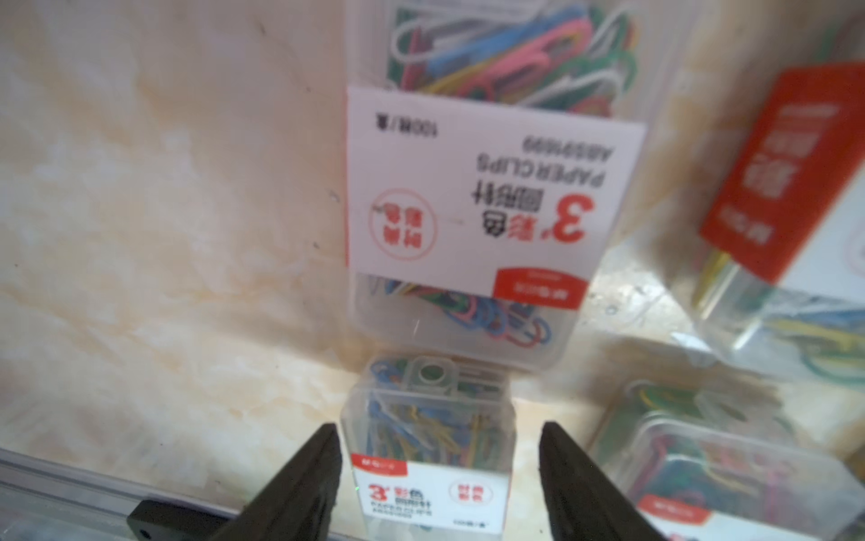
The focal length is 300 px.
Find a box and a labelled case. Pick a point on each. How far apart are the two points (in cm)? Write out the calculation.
Box: pixel (428, 410), depth ≈ 9.2 cm
Labelled case: pixel (707, 455), depth ≈ 8.2 cm
Offset in the image plane ≈ 7.6 cm
Depth offset = 9.2 - 8.2 = 1.0 cm
Straight-line distance = √(offset in the image plane² + depth offset²) = √(7.6² + 1.0²) = 7.7 cm
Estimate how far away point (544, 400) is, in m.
0.11
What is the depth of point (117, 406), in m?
0.15
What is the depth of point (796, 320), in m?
0.06
